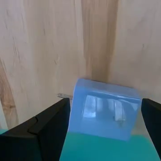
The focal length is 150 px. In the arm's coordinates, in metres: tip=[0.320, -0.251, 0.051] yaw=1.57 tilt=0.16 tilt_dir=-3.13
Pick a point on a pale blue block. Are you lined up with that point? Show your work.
Pale blue block: at (104, 109)
Going straight down, the gripper lands at: (103, 98)
Offset right in the picture ≈ 0.001 m
Offset up in the picture ≈ -0.011 m
Picture right, in the arm's axes = (cos(yaw), sin(yaw)) = (cos(1.57), sin(1.57)) = (0.001, 1.000)
Picture up, in the arm's axes = (-sin(yaw), cos(yaw)) = (-1.000, 0.001)
Move = offset right × picture right + offset up × picture up = 0.001 × (0.001, 1.000) + (-0.011) × (-1.000, 0.001) = (0.011, 0.001) m
Goal = tip + move = (0.320, -0.251) + (0.011, 0.001) = (0.331, -0.250) m
Length of the move = √(0.011² + 0.001²) = 0.011 m
Lined up (within 0.02 m)? 0.011 < 0.02, so yes
